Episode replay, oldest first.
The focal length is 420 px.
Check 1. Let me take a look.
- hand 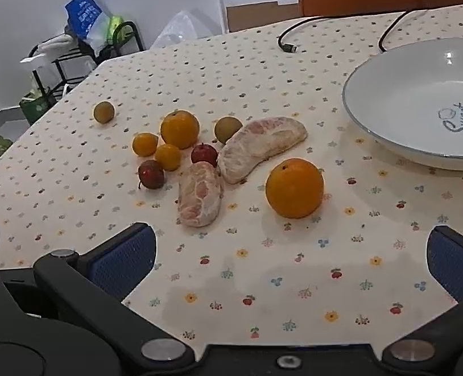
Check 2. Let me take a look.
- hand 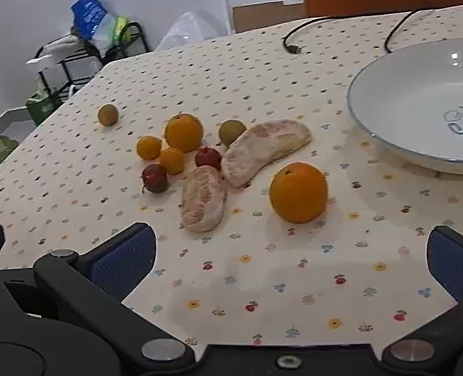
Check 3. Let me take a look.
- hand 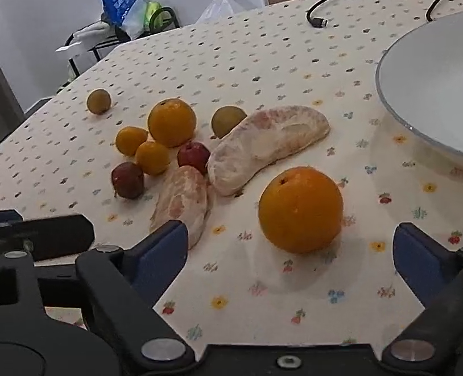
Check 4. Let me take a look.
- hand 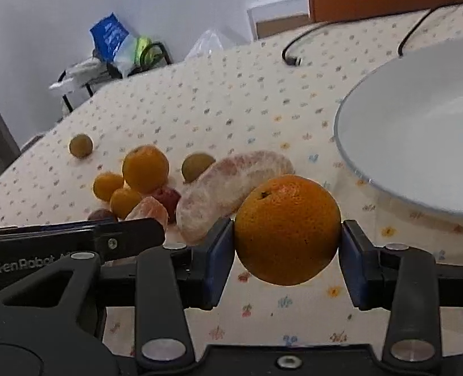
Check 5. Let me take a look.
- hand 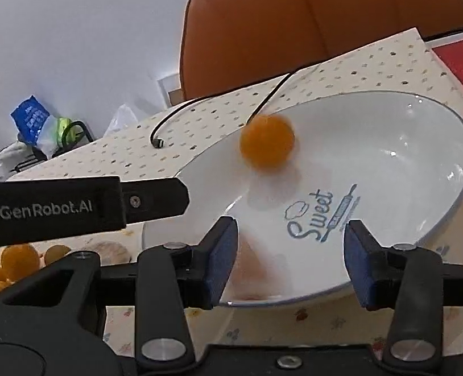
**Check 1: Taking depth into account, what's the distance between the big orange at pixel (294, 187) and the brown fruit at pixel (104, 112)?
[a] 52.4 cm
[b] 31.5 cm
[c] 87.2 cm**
b

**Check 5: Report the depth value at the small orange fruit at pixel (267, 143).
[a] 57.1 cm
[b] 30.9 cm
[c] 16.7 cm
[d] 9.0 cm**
b

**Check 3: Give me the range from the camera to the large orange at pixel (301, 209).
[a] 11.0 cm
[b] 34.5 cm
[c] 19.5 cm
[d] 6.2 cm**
c

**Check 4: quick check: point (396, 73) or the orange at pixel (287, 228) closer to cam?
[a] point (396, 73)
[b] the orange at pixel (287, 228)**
b

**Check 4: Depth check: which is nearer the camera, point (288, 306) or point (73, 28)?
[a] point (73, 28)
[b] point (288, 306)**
b

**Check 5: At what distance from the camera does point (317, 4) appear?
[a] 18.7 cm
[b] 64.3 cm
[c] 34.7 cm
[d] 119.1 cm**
b

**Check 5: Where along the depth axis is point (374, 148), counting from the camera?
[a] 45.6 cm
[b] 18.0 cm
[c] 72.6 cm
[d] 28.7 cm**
d

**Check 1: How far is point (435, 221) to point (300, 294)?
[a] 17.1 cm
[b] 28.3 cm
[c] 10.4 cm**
c

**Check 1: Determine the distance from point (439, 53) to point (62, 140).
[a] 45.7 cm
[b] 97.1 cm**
a

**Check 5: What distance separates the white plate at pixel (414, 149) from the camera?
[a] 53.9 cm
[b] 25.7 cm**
b

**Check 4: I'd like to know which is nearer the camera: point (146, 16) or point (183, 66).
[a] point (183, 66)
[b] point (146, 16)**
a

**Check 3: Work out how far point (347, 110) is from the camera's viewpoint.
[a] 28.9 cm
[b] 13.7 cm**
a

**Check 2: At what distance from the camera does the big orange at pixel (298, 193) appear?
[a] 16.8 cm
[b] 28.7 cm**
b

